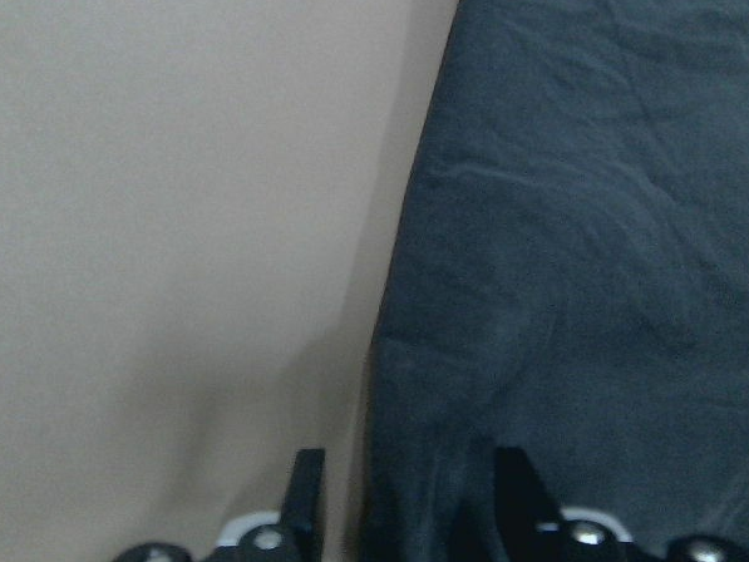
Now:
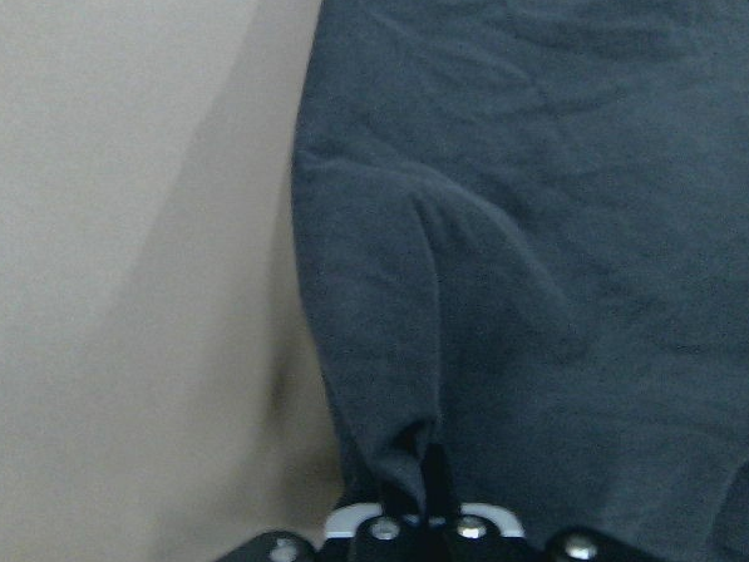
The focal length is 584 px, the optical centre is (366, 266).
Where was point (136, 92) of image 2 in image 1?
[242, 94]
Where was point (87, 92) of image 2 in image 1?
[201, 93]
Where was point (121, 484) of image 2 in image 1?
[243, 453]
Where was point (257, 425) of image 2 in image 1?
[352, 402]
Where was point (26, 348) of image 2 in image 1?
[161, 329]
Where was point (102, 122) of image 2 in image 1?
[215, 122]
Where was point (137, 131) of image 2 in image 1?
[245, 131]
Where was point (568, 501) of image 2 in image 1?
[611, 469]
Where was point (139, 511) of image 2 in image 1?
[259, 476]
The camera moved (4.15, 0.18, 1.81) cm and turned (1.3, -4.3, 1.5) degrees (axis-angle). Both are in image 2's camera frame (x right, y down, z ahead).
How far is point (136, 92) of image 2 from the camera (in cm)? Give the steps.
In image 1: (242, 94)
Lens distortion: small
Without the rotation = (242, 94) rotated by (-1.3, 4.3, -1.5) degrees = (284, 113)
Disparity in x = 284 − 136 = 148 px
Pixels from centre = 284 − 366 = -82 px
Depth = (focal length × move right − pixels from centre × move ahead) / disparity = (584 × 4.15 − (-82) × 1.81) / 148 = (2423.6 − (-148.42)) / 148 = 2572.02 / 148 = 17.4 cm
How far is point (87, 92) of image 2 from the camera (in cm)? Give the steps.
In image 1: (201, 93)
Lens distortion: small
Without the rotation = (201, 93) rotated by (-1.3, 4.3, -1.5) degrees = (244, 114)
Disparity in x = 244 − 87 = 157 px
Pixels from centre = 244 − 366 = -122 px
Depth = (focal length × move right − pixels from centre × move ahead) / disparity = (584 × 4.15 − (-122) × 1.81) / 157 = (2423.6 − (-220.82)) / 157 = 2644.42 / 157 = 16.8 cm
